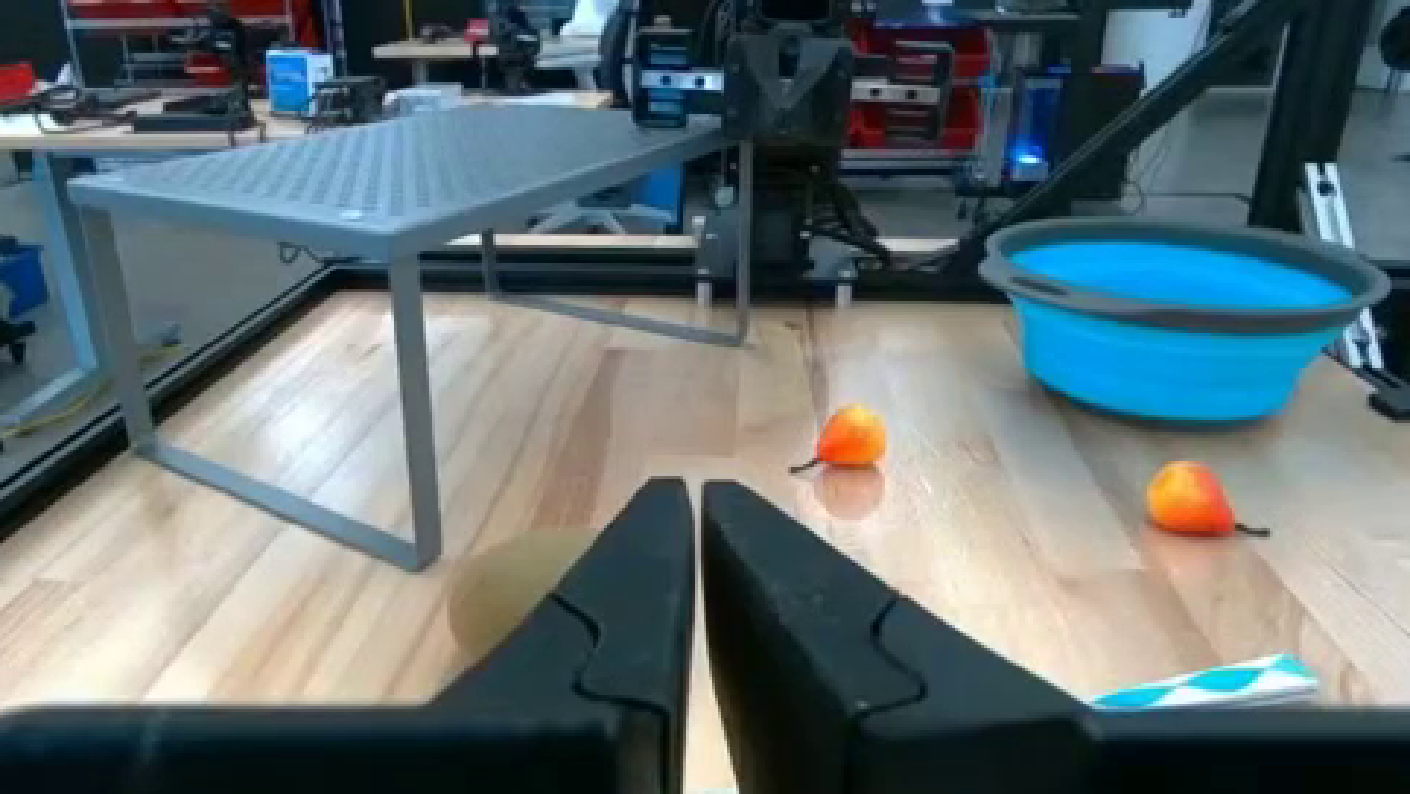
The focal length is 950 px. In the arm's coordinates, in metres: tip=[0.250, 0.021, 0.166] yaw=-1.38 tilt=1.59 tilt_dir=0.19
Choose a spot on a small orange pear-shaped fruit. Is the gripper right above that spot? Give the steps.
Small orange pear-shaped fruit: at (853, 439)
Spot straight below the gripper: below the picture
Offset right in the picture: about 0.113 m
Offset up in the picture: about 0.350 m
Picture right, in the arm's axes = (cos(yaw), sin(yaw)) = (cos(-1.38), sin(-1.38)) = (0.190, -0.982)
Picture up, in the arm's axes = (-sin(yaw), cos(yaw)) = (0.982, 0.190)
Move = offset right * picture right + offset up * picture up = 0.113 * (0.190, -0.982) + 0.350 * (0.982, 0.190) = (0.365, -0.044) m
Goal = tip + move = (0.250, 0.021) + (0.365, -0.044) = (0.615, -0.023) m
Length of the move = sqrt(0.365^2 + (-0.044)^2) = 0.368 m
Lined up (within 0.02 m)? 0.368 >= 0.02, so no
